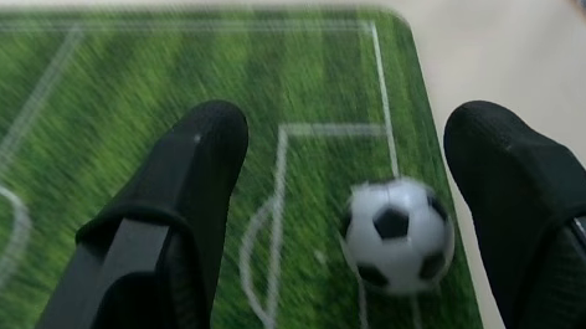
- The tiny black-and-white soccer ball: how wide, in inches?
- Approx. 0.9 inches
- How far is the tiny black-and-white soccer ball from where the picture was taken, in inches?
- Approx. 3.9 inches
